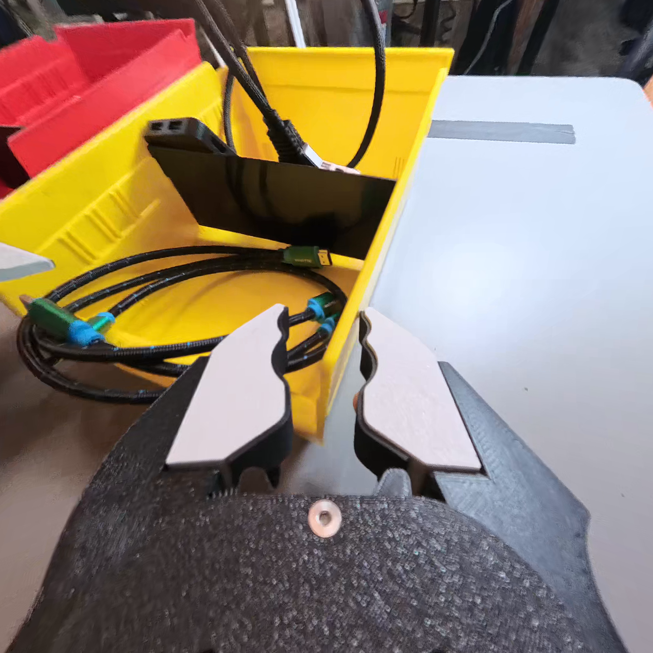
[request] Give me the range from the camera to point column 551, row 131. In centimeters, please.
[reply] about 33 cm
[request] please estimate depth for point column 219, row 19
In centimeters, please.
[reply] about 17 cm
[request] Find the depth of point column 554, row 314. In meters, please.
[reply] about 0.20 m
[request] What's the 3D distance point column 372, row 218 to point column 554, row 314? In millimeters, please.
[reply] about 153 mm
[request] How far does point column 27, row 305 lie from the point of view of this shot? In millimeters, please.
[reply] about 134 mm
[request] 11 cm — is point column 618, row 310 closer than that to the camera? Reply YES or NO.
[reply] NO
